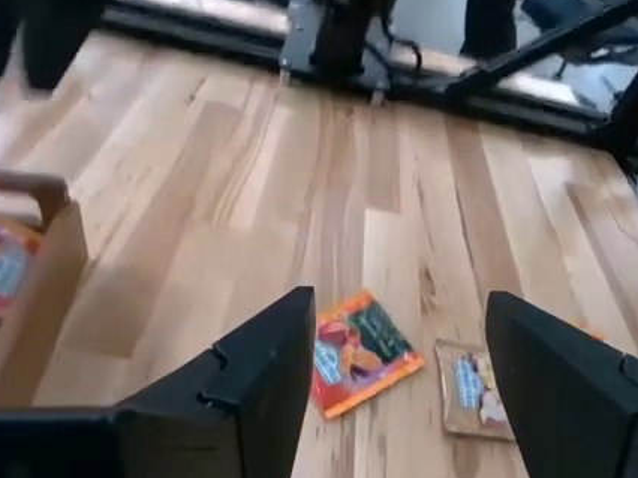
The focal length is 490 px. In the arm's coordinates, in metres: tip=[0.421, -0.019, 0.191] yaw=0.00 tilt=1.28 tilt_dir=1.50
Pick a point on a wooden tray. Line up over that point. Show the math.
Wooden tray: pixel (15, 331)
Spot straight below the gripper: below the image
Error right in the image ≈ -0.149 m
Error up in the image ≈ 0.073 m
Image right, in the arm's axes = (cos(yaw), sin(yaw)) = (cos(0.00), sin(0.00)) = (1.000, 0.000)
Image up, in the arm's axes = (-sin(yaw), cos(yaw)) = (0.000, 1.000)
Move = error right × image right + error up × image up = -0.149 × (1.000, 0.000) + 0.073 × (0.000, 1.000) = (-0.149, 0.073) m
Goal = tip + move = (0.421, -0.019) + (-0.149, 0.073) = (0.272, 0.054) m
Distance to move = √((-0.149)² + 0.073²) = 0.166 m
Lined up before the move (within 0.02 m)? 0.166 ≥ 0.02, so no
